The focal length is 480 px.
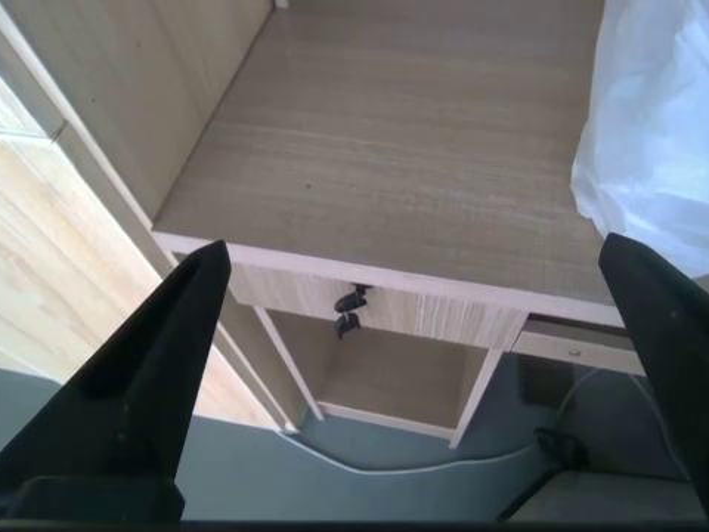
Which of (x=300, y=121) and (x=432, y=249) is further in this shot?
(x=300, y=121)

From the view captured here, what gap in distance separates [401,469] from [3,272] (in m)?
0.732

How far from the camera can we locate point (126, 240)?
0.388m

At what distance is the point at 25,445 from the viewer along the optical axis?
72 millimetres

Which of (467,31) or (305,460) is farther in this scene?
(305,460)

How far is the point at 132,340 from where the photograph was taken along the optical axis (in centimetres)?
9.1

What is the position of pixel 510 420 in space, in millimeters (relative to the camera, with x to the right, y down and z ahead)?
(313, 310, 953)

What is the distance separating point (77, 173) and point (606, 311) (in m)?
0.377

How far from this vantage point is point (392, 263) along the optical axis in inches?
14.25

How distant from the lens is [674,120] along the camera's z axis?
27.6 centimetres

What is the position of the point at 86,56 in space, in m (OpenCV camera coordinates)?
(-0.164, -0.128, 0.301)

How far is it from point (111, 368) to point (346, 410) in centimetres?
84.9

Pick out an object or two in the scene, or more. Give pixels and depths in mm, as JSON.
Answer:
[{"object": "shopping bag", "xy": [694, 133], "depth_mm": 271}, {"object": "wooden counter", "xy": [383, 133], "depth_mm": 431}]

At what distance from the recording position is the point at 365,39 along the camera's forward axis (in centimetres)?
49.7

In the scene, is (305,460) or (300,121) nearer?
(300,121)

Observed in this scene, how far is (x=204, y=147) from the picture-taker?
434 mm

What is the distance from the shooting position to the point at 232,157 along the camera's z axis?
42.6cm

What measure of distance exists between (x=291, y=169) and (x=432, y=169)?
0.391ft
